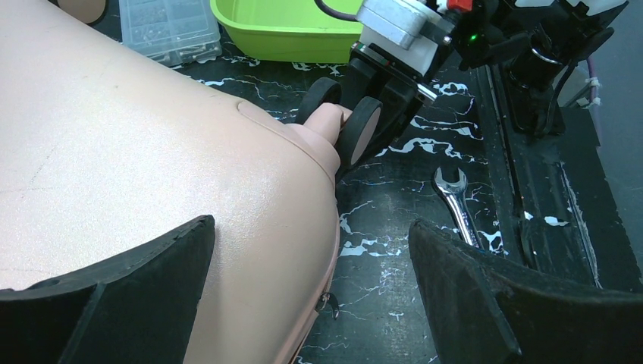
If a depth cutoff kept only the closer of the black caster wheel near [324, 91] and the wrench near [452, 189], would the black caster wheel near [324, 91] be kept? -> yes
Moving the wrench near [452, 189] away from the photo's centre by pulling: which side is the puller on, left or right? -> right
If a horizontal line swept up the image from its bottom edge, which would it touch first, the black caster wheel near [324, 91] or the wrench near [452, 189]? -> the wrench
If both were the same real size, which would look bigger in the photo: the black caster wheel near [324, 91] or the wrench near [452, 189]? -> the black caster wheel
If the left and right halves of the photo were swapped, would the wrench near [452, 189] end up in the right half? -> no
